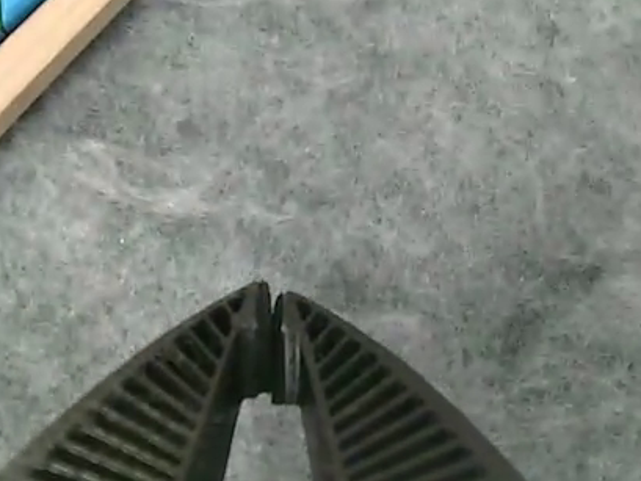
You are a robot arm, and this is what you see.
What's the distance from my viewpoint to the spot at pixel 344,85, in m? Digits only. 0.168
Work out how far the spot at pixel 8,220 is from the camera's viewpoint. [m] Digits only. 0.150
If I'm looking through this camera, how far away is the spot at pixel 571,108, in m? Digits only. 0.177
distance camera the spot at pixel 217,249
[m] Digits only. 0.155
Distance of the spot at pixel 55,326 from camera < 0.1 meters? No
